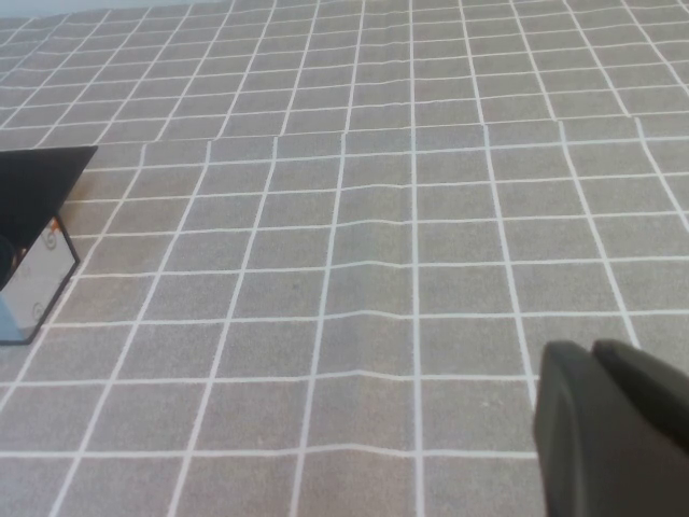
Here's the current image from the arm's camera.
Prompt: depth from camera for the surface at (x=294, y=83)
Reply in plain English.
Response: The depth is 54.4 centimeters.

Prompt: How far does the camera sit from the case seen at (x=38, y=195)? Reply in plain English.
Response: 37.0 centimeters, roughly.

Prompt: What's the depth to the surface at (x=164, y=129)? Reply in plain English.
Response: 50.1 centimeters from the camera.

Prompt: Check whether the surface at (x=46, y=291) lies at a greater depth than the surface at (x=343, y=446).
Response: Yes

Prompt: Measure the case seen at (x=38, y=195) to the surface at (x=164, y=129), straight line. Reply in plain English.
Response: That's roughly 15.1 centimeters.

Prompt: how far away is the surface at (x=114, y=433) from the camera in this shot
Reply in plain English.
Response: Close to 28.4 centimeters.

